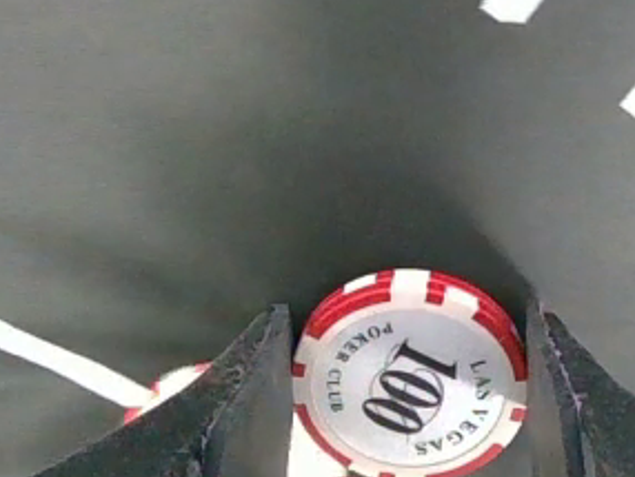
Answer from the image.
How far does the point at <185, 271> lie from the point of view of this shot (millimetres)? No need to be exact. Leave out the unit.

153

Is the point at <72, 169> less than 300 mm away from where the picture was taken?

yes

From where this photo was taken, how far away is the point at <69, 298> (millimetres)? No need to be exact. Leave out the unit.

158

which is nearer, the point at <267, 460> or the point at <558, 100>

point at <267, 460>

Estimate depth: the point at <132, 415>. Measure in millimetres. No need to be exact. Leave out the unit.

167

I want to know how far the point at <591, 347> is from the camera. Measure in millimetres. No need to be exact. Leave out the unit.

151

